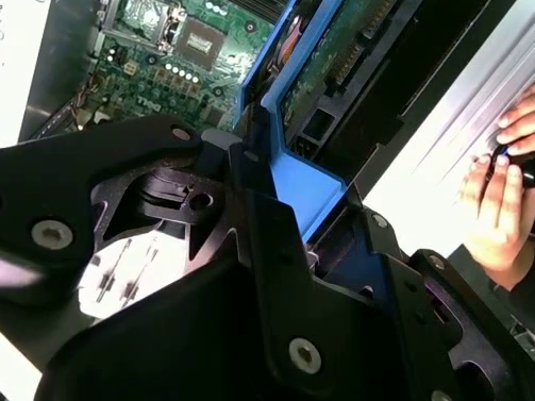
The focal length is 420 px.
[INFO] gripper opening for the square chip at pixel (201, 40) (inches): 1.6
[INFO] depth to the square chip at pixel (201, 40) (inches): 16.4
